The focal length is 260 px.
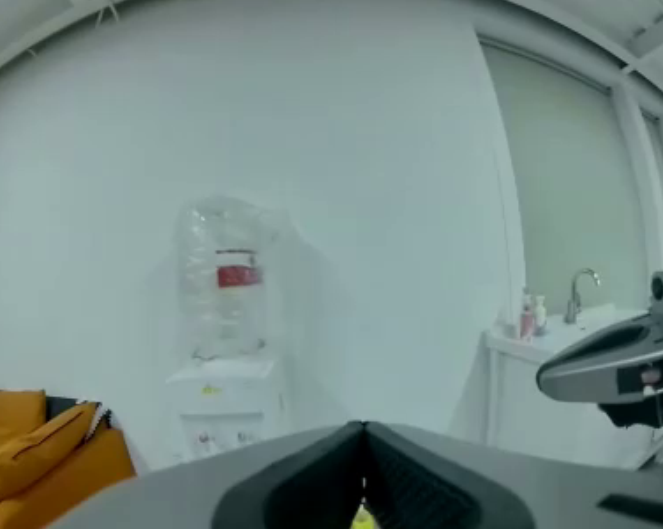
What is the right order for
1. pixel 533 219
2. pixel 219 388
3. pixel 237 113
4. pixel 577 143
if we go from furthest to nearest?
pixel 577 143
pixel 533 219
pixel 237 113
pixel 219 388

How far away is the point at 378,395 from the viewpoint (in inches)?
36.49

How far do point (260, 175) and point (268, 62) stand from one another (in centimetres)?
54.8

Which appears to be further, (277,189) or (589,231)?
(589,231)

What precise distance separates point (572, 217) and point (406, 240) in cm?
108.2

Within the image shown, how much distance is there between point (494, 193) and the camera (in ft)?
3.397

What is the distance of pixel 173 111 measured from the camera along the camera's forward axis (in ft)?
3.212

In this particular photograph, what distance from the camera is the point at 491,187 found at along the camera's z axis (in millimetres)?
1036

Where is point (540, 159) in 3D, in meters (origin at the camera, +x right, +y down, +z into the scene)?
(1.128, -0.610, 1.171)

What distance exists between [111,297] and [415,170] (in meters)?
1.303

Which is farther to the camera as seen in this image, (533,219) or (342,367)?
(533,219)

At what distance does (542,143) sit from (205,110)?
1.712 meters

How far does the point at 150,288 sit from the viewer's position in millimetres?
912

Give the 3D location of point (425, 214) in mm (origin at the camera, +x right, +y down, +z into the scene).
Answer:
(368, -203, 1000)

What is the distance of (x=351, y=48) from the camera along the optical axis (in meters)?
1.049

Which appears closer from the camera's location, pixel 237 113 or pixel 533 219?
pixel 237 113

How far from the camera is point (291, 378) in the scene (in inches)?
36.09

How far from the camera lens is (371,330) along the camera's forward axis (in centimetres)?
94.9

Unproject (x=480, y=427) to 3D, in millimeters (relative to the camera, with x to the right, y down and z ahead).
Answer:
(650, 717, 930)

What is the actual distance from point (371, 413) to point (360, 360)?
0.223 meters

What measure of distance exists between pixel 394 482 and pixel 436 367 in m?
1.019

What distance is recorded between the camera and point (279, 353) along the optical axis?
86.3 cm

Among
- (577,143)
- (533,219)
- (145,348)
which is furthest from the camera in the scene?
(577,143)
